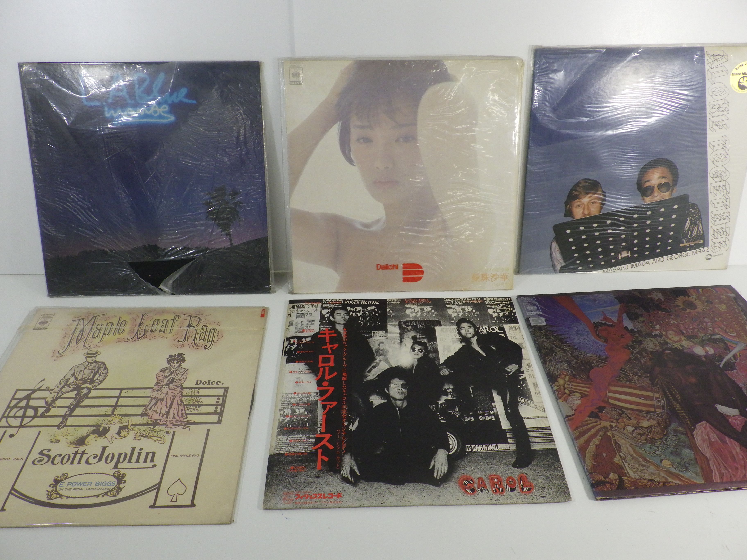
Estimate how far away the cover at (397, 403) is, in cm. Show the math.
Endpoints: (264, 485), (567, 485)
Physical span: about 36.8 cm
Span in pixels = 567 - 264 = 303 px
Focal length: about 600 px
Distance = focal length * physical span / span in pixels = 600 * 36.8 / 303 = 72.9 cm
